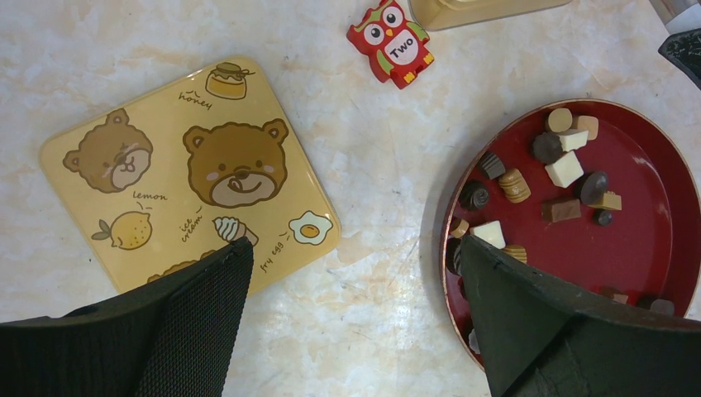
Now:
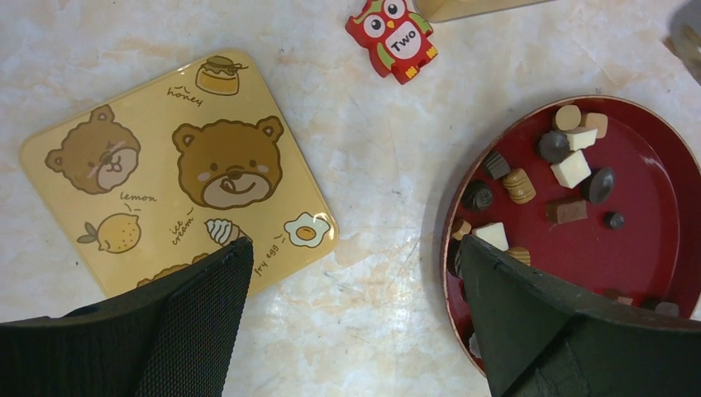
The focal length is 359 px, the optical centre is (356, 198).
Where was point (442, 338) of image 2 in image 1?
[443, 335]
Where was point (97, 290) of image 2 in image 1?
[109, 286]
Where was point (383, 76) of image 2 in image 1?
[382, 81]
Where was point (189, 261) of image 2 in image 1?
[197, 258]
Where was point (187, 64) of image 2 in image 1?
[197, 70]
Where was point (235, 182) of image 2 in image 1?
[242, 181]
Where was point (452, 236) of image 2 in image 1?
[450, 234]
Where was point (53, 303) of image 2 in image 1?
[66, 299]
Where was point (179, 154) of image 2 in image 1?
[189, 155]
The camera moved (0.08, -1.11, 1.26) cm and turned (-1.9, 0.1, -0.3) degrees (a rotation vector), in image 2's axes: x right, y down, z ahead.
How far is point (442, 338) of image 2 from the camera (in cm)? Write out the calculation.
Same point in image 1: (443, 335)
Lens distortion: small
With the camera's turn undone = (443, 335) rotated by (1.9, -0.1, 0.3) degrees = (441, 322)
Parallax in y = 322 - 338 = -16 px
Pixels from centre = 322 - 198 = 124 px
Depth = (focal length * move down - pixels from centre * move ahead) / parallax = (359 * (-1.11) - 124 * 1.26) / (-16) = (-398.49 - 156.24) / (-16) = -554.73 / (-16) = 34.7 cm
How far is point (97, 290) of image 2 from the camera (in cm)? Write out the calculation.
Same point in image 1: (109, 286)
Lens distortion: small
With the camera's turn undone = (109, 286) rotated by (1.9, -0.1, 0.3) degrees = (110, 272)
Parallax in y = 272 - 290 = -18 px
Pixels from centre = 272 - 198 = 74 px
Depth = (focal length * move down - pixels from centre * move ahead) / parallax = (359 * (-1.11) - 74 * 1.26) / (-18) = (-398.49 - 93.24) / (-18) = -491.73 / (-18) = 27.3 cm
